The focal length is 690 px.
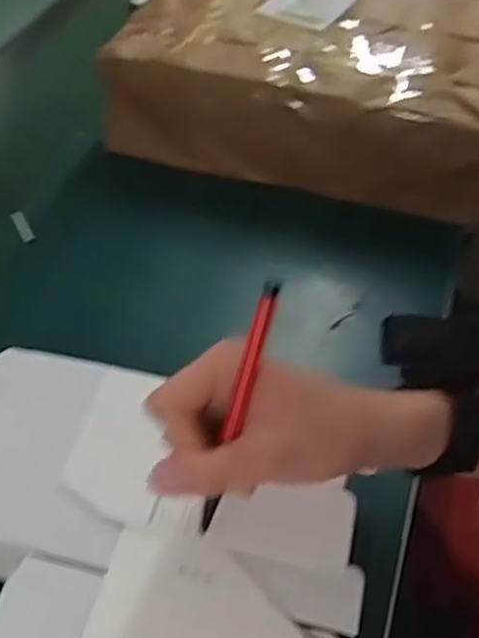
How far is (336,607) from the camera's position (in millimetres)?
375

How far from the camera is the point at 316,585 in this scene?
38.2cm

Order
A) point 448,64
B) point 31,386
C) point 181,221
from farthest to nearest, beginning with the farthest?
point 181,221
point 448,64
point 31,386

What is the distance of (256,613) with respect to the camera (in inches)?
14.61

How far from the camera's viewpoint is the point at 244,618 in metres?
0.370

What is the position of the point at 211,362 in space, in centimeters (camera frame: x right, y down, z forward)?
(-1.5, 2.3, 35.3)

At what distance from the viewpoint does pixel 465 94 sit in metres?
0.632

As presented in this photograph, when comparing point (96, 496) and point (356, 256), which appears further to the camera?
point (356, 256)

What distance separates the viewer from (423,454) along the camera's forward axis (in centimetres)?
39.5

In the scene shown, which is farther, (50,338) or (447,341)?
(50,338)

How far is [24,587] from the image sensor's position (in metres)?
0.374

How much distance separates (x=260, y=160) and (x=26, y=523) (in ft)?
1.445

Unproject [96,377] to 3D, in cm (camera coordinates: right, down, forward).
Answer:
(-10.0, 4.1, 47.0)

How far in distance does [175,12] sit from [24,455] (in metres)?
0.500

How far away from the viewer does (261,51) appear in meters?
0.680

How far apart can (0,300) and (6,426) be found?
32.1 cm

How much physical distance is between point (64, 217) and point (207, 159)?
6.36 inches

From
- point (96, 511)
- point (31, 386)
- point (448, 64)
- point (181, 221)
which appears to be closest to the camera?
point (96, 511)

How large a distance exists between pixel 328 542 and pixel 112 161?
1.616ft

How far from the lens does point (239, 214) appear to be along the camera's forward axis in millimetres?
718

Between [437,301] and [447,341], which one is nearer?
[447,341]

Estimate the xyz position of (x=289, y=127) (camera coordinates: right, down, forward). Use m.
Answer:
(0.046, -0.180, 0.669)

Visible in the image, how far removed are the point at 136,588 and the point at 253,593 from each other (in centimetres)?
6.6
